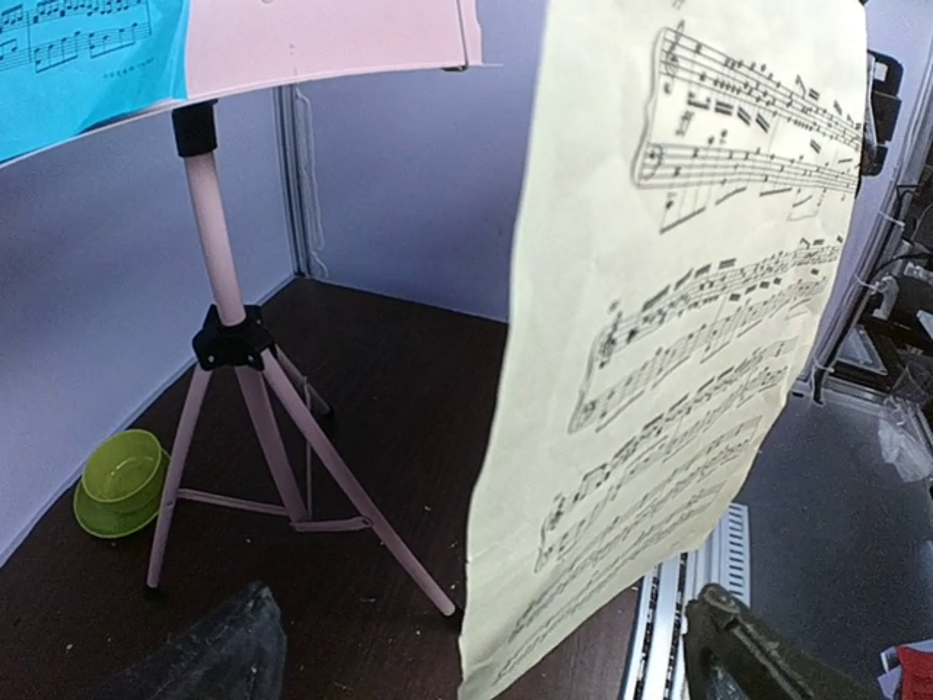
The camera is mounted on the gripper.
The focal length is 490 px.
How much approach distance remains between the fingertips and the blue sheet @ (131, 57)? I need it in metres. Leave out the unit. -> 0.11
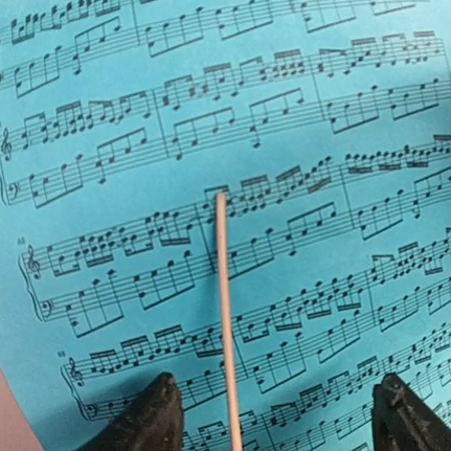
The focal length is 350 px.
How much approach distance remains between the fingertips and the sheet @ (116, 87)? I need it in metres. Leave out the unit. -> 0.04
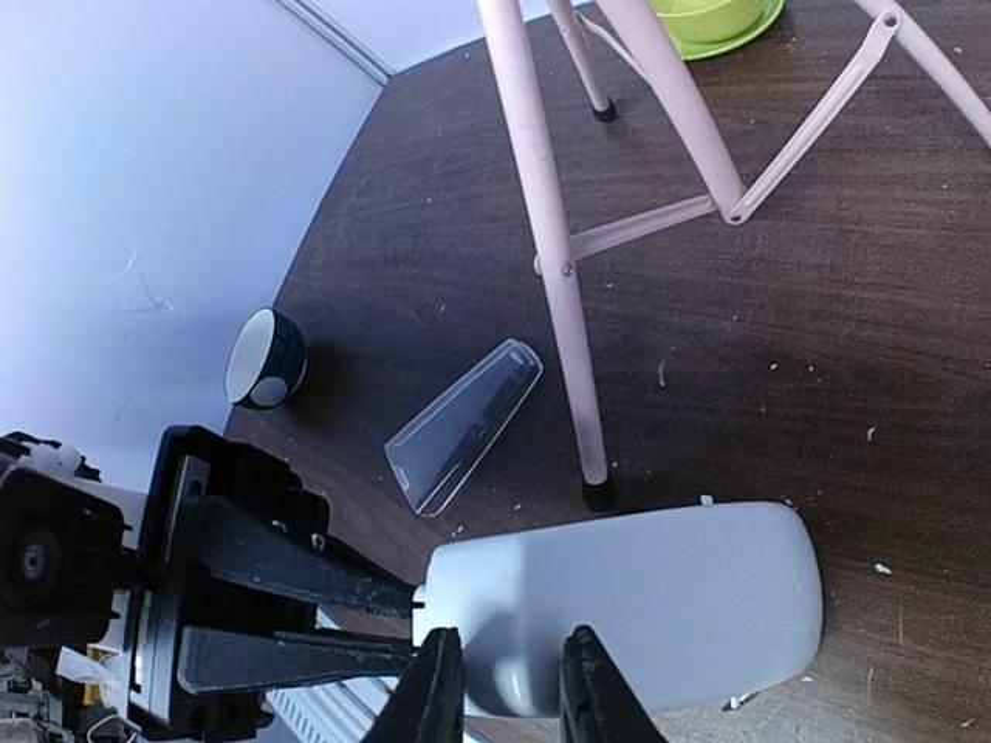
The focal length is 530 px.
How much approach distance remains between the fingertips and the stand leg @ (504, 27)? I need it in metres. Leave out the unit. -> 0.11
